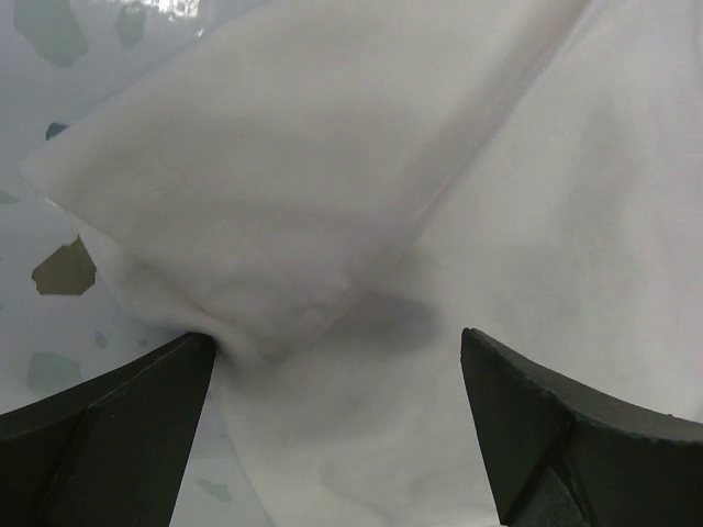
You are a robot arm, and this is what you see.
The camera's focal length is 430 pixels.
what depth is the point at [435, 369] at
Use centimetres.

17.9

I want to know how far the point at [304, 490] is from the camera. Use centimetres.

18.9

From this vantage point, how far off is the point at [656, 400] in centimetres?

21.0

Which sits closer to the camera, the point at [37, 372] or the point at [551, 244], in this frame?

point at [37, 372]

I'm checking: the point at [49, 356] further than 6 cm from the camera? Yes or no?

Yes.

